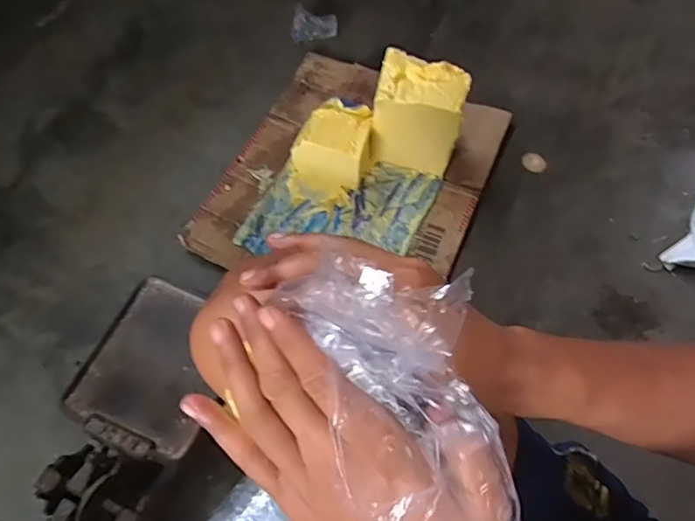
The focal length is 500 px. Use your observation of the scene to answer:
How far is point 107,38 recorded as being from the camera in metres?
1.058

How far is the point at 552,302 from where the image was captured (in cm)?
76.7

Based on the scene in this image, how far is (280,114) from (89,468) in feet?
2.250

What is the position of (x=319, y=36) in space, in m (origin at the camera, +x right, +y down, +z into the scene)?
(-0.058, -0.480, 1.066)

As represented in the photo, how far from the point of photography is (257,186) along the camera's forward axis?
88.3cm

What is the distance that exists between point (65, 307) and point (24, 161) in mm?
304

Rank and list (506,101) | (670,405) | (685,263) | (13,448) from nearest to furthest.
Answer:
(670,405) → (13,448) → (685,263) → (506,101)

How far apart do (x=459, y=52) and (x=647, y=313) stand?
64.1 cm

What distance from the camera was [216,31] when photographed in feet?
3.711

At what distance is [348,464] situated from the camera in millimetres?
221

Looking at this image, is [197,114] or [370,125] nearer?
[370,125]

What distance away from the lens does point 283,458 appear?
23.8 cm

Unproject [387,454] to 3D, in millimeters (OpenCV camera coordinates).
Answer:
(18, 87, 222)

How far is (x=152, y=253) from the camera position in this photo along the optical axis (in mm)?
826

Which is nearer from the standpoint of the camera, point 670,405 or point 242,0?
point 670,405

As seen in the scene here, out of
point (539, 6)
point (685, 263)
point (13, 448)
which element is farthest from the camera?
point (539, 6)

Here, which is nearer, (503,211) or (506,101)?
(503,211)

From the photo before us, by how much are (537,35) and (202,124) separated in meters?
0.789

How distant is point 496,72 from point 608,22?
0.441 m

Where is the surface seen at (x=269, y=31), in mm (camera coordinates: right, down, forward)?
(-173, -515, 1123)

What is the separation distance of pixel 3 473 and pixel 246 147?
608 mm

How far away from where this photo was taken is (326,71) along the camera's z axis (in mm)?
1020

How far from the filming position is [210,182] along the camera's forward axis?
36.24 inches
